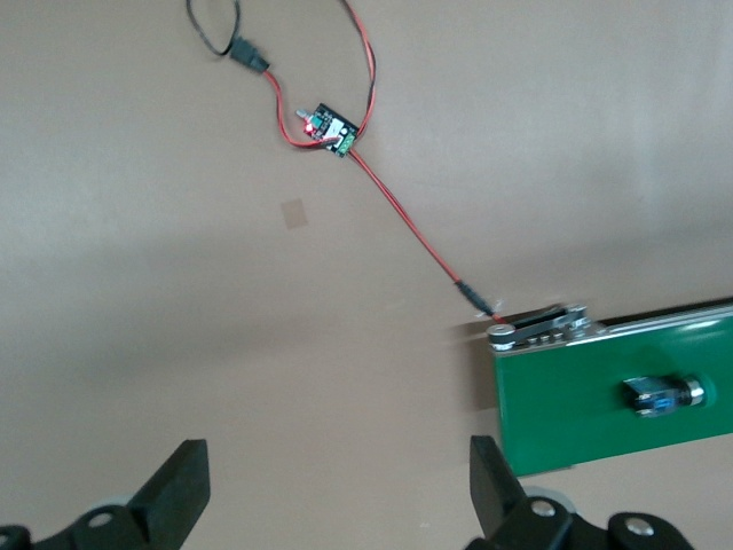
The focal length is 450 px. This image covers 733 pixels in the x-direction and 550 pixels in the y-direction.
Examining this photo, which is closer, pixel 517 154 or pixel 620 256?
pixel 517 154

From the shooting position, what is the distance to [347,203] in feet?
1.601

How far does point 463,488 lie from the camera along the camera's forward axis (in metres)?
0.582

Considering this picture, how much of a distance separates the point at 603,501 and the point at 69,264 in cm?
73.7

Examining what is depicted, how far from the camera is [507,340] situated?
1.533ft

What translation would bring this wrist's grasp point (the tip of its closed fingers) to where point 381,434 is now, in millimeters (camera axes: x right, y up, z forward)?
(25, -131, 388)

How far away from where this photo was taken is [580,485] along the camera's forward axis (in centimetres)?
60.2

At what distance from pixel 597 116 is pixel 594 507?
51.7cm

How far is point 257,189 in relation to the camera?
1.561 ft

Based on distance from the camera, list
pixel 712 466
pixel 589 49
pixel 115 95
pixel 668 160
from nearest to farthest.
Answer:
pixel 115 95 → pixel 589 49 → pixel 668 160 → pixel 712 466

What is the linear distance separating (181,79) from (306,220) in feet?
0.616

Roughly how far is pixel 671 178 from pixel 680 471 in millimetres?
408

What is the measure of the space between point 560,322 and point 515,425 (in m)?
0.125

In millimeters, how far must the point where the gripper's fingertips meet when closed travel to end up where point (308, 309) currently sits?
351

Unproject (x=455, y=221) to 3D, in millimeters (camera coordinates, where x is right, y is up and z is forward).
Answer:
(97, 66, 504)

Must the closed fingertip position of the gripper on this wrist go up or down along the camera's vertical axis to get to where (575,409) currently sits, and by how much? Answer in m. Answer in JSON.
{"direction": "down", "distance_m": 0.082}

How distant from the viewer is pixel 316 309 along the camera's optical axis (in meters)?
0.510

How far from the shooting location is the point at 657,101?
19.60 inches

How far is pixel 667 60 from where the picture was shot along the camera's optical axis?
489 millimetres

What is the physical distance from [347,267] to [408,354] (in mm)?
129

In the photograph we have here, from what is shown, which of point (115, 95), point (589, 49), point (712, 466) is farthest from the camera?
point (712, 466)

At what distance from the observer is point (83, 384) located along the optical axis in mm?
502

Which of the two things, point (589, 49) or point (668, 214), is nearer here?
point (589, 49)

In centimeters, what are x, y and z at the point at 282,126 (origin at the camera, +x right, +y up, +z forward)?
(-9.2, 16.0, 46.2)

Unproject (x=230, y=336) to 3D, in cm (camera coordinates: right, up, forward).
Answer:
(-15.9, -6.4, 50.7)

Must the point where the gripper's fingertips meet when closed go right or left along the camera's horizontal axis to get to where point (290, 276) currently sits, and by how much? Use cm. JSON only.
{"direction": "left", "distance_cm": 7.9}
